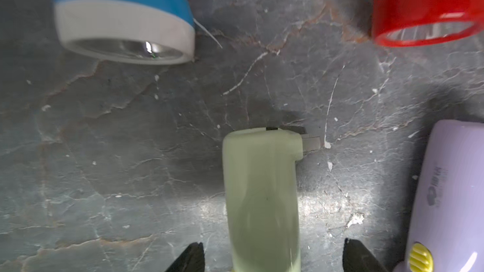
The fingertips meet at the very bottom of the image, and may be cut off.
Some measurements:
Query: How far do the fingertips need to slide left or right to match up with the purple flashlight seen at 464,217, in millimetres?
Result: My estimate is 92 mm to the right.
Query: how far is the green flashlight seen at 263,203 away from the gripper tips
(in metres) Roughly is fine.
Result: I'd put it at 0.02 m.
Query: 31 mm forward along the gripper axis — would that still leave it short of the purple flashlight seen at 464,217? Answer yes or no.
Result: no
